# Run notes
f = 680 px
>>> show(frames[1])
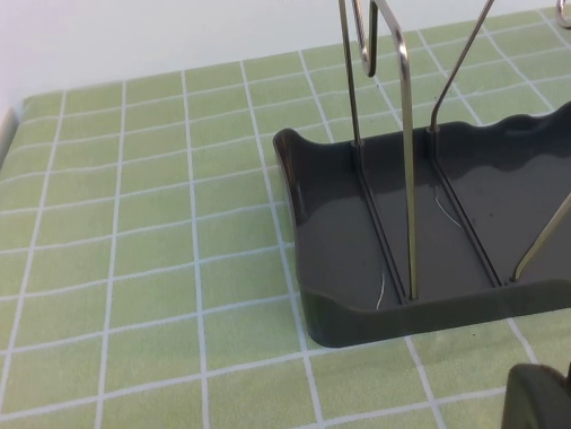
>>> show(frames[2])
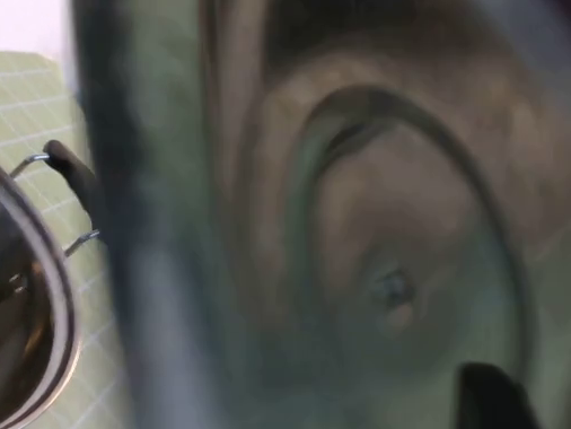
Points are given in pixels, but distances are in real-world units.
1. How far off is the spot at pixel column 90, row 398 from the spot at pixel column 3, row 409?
9.5 inches
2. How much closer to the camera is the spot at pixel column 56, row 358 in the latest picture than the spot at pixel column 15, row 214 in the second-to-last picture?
2.6 inches
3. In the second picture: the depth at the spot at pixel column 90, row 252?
27.6 inches
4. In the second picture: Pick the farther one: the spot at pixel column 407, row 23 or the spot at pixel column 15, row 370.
The spot at pixel column 15, row 370
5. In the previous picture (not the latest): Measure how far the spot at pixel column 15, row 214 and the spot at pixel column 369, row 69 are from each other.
10.2 inches
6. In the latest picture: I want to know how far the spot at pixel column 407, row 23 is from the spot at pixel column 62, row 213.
24.6 inches
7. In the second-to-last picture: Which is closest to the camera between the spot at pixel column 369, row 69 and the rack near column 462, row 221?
The spot at pixel column 369, row 69
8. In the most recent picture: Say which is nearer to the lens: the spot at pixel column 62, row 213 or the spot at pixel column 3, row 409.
The spot at pixel column 3, row 409
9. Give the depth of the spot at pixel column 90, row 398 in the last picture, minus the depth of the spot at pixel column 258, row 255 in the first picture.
7.2 inches
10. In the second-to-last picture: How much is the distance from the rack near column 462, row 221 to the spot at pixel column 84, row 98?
13.1 inches
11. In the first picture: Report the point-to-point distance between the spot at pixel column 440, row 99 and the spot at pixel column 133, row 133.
8.8 inches
